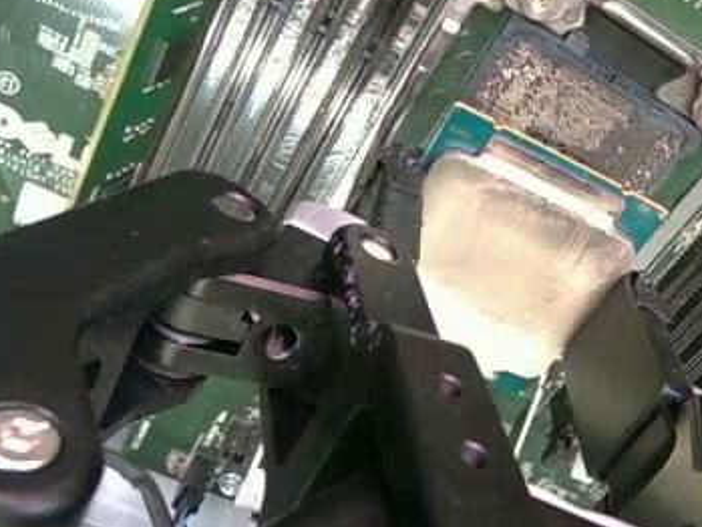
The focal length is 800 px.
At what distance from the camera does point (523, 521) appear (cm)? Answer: About 7.1 cm.
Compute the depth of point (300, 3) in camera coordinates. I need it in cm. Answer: About 16.5 cm.
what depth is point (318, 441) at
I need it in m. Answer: About 0.097 m.
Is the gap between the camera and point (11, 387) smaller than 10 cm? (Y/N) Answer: Y.
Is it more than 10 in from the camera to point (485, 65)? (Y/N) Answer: N.
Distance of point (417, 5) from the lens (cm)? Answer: About 16.4 cm.
